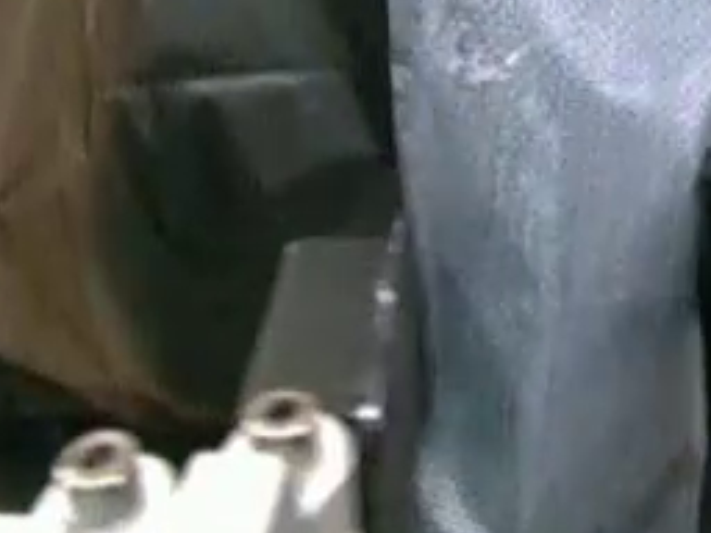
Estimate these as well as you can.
Relative to the camera, the spot at pixel 534,43 sits at a depth of 10.6cm.
From the lens, the spot at pixel 484,509 is about 11.7cm away.
Seen from the camera, the spot at pixel 567,201 lies at a depth of 10.9cm.
The depth of the spot at pixel 470,501 is 11.7cm.
Measured from the camera, the spot at pixel 559,1 is 10.6cm away.
The spot at pixel 487,223 sits 11.2cm from the camera.
The spot at pixel 587,73 is at a depth of 10.7cm.
